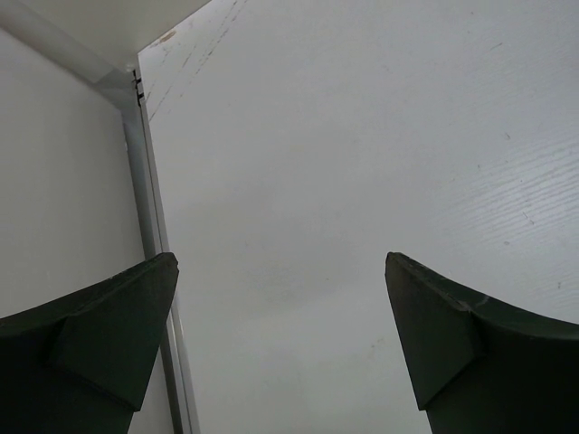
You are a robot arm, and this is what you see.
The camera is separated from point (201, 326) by 381 millimetres.
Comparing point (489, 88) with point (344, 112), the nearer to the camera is point (489, 88).
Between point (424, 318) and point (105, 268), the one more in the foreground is point (424, 318).
